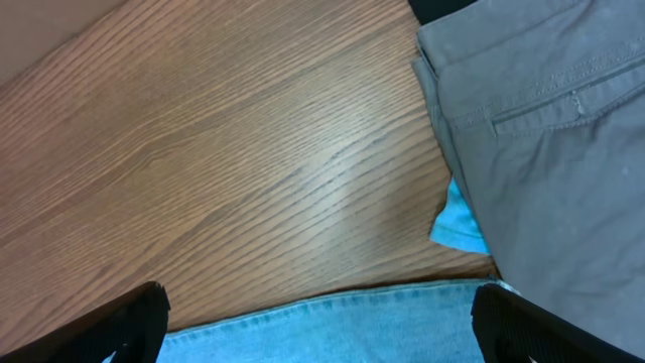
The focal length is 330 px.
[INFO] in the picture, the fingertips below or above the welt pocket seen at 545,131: Below
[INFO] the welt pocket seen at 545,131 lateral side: Right
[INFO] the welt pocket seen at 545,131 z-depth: 27.0 cm
